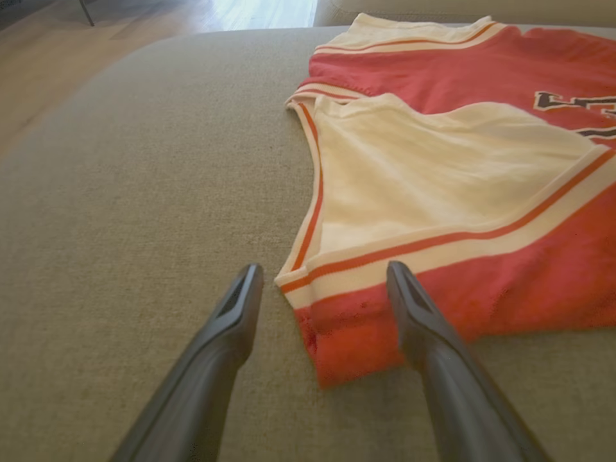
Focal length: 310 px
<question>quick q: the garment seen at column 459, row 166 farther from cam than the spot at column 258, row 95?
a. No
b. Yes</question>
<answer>a</answer>
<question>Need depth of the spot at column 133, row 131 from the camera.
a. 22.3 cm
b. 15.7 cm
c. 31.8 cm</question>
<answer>a</answer>
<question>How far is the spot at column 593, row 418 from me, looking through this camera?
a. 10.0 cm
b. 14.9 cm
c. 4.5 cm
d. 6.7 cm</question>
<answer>a</answer>
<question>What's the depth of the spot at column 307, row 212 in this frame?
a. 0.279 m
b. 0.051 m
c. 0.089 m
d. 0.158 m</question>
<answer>d</answer>
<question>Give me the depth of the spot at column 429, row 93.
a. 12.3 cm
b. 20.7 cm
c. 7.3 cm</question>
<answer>b</answer>
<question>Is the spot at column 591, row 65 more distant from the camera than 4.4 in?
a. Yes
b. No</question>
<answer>a</answer>
